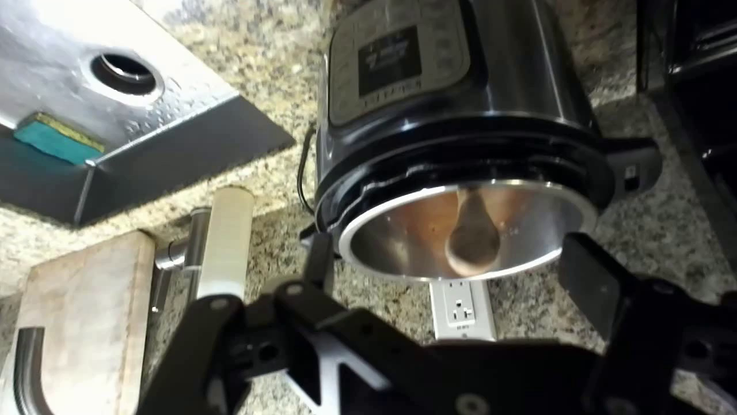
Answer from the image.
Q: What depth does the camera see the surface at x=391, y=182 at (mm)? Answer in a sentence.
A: In camera coordinates, the surface at x=391, y=182 has a depth of 270 mm.
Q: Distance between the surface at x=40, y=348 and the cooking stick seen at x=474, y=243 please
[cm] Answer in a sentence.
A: The surface at x=40, y=348 and the cooking stick seen at x=474, y=243 sit about 51 cm from each other.
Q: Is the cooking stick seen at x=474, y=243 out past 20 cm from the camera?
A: yep
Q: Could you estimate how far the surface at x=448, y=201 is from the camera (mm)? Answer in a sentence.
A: Looking through the camera, the surface at x=448, y=201 is about 407 mm away.
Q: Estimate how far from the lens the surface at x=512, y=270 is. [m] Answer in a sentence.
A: The camera is separated from the surface at x=512, y=270 by 0.38 m.
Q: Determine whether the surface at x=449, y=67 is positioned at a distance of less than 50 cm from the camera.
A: yep
